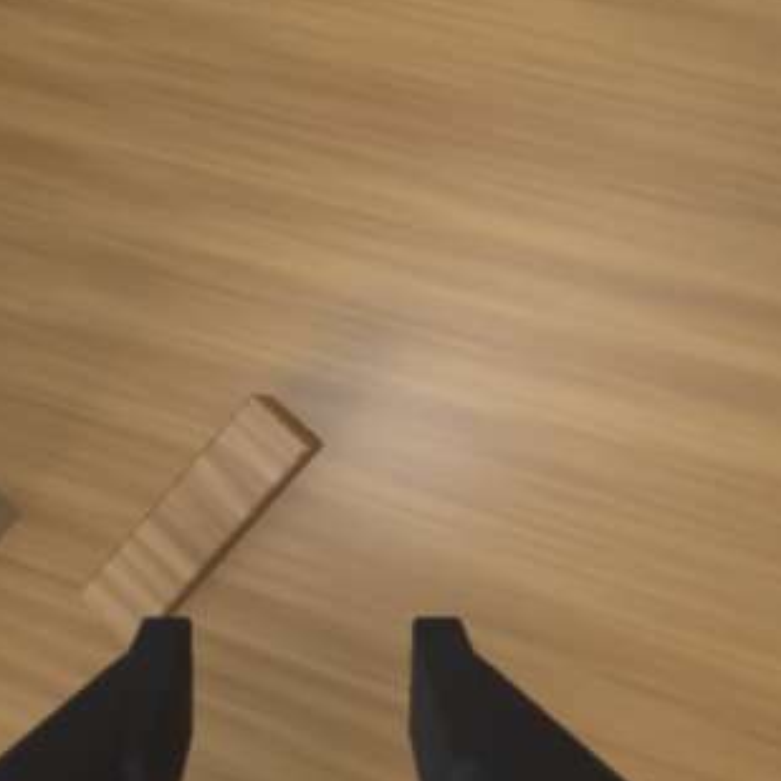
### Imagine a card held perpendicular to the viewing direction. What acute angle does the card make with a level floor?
roughly 4 degrees

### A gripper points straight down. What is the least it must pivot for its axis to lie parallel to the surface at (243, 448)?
roughly 90 degrees

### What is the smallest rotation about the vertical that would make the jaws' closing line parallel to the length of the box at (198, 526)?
roughly 49 degrees

